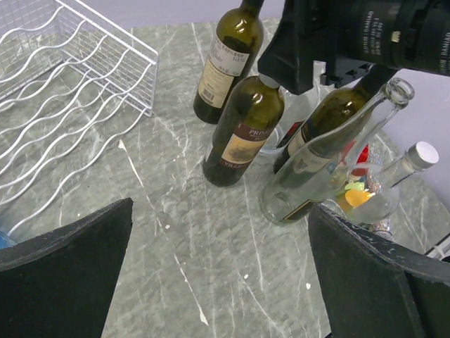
Prompt: If you cut the photo vertically between the cap at (x=422, y=156) and the wine bottle at (x=287, y=198), would the wine bottle at (x=287, y=198) be on the right-hand piece?
Response: no

Prompt: Seen from the wrist camera, if the cap at (x=422, y=156) were carried over to a box held by the gripper, which way would the cap at (x=422, y=156) move, right or left?
Response: left

